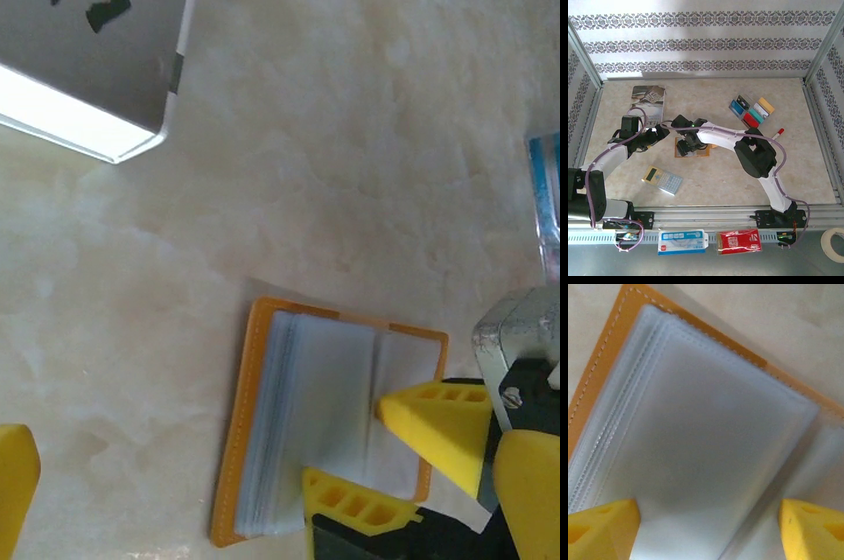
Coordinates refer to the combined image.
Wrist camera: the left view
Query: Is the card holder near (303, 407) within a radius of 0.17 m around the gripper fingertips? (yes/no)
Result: Yes.
